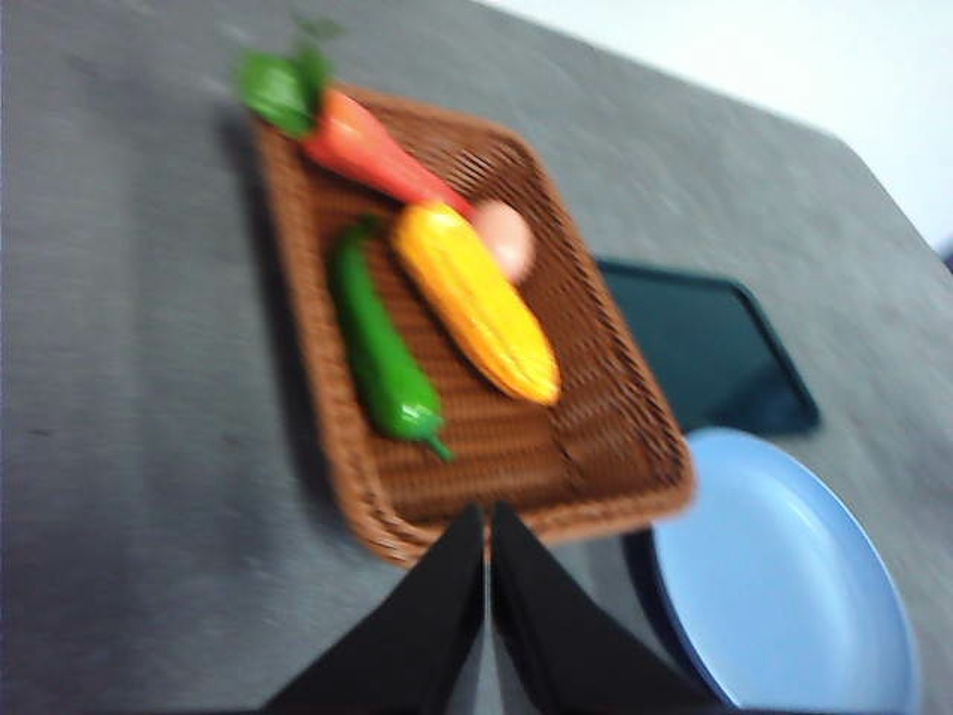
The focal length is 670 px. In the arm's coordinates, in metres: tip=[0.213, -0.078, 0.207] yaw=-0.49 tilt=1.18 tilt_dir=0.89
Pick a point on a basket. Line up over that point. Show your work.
Basket: pixel (445, 478)
Going straight down, the gripper lands: below the image
Gap right in the image ≈ 0.058 m
Gap up in the image ≈ 0.136 m
Image right, in the arm's axes = (cos(yaw), sin(yaw)) = (cos(-0.49), sin(-0.49)) = (0.882, -0.471)
Image up, in the arm's axes = (-sin(yaw), cos(yaw)) = (0.471, 0.882)
Move = gap right × image right + gap up × image up = 0.058 × (0.882, -0.471) + 0.136 × (0.471, 0.882) = (0.115, 0.093) m
Goal = tip + move = (0.213, -0.078) + (0.115, 0.093) = (0.328, 0.015) m
Distance to move = √(0.115² + 0.093²) = 0.148 m
Lined up to begin with (within 0.02 m)? 0.148 ≥ 0.02, so no
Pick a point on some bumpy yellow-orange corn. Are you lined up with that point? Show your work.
Bumpy yellow-orange corn: pixel (474, 300)
Going straight down, the gripper lands: below the image
Gap right in the image ≈ 0.048 m
Gap up in the image ≈ 0.217 m
Image right, in the arm's axes = (cos(yaw), sin(yaw)) = (cos(-0.49), sin(-0.49)) = (0.882, -0.471)
Image up, in the arm's axes = (-sin(yaw), cos(yaw)) = (0.471, 0.882)
Move = gap right × image right + gap up × image up = 0.048 × (0.882, -0.471) + 0.217 × (0.471, 0.882) = (0.145, 0.169) m
Goal = tip + move = (0.213, -0.078) + (0.145, 0.169) = (0.358, 0.091) m
Distance to move = √(0.145² + 0.169²) = 0.223 m
Lined up (within 0.02 m)? 0.223 ≥ 0.02, so no
